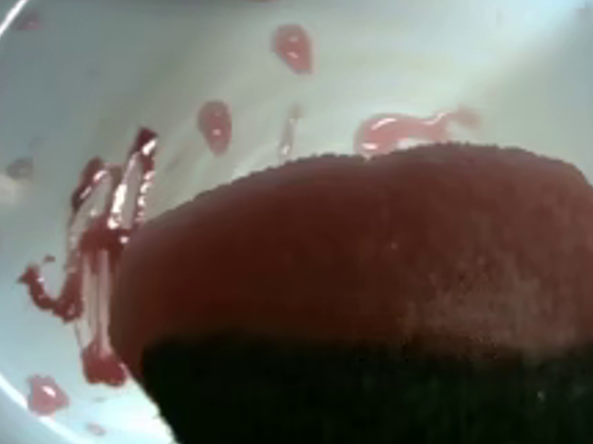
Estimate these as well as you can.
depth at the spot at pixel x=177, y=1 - 14.8 cm
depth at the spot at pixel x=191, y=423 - 7.6 cm
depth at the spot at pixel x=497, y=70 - 16.4 cm
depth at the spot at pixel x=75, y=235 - 17.2 cm
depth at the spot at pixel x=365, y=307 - 7.1 cm
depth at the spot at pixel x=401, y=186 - 7.5 cm
